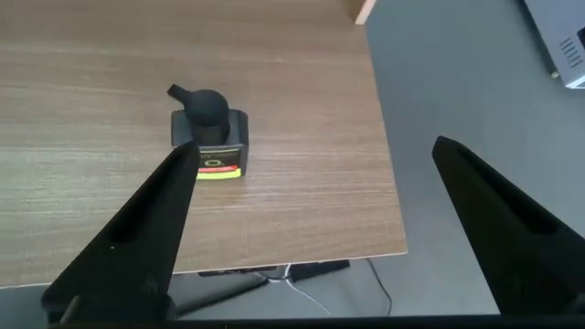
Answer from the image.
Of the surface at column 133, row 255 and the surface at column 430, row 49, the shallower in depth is the surface at column 133, row 255.
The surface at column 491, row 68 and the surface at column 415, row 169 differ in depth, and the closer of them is the surface at column 415, row 169.
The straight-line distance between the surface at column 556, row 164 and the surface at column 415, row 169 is 26.7 inches.
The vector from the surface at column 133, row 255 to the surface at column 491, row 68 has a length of 66.4 inches.
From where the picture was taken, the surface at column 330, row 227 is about 13.6 inches away.
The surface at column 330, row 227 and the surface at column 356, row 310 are 32.1 inches apart.
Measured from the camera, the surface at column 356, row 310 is 40.0 inches away.
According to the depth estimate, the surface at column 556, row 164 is 50.9 inches from the camera.
